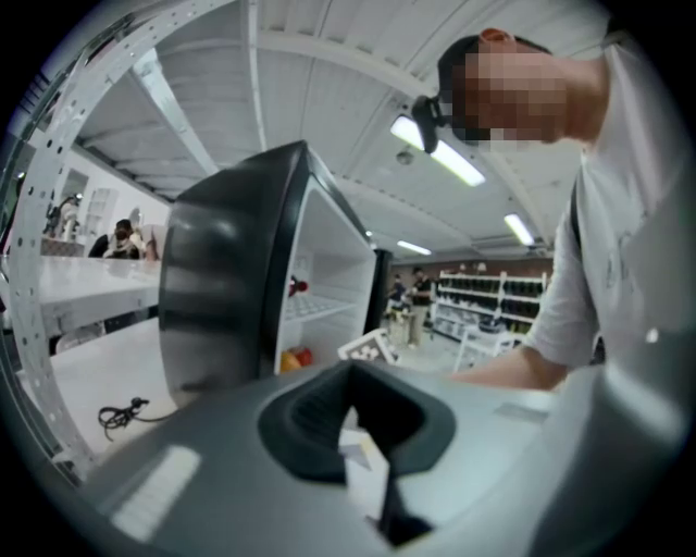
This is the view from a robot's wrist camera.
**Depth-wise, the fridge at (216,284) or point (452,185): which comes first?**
the fridge at (216,284)

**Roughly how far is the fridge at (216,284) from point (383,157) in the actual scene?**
2.55 m

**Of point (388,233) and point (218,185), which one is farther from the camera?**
point (388,233)

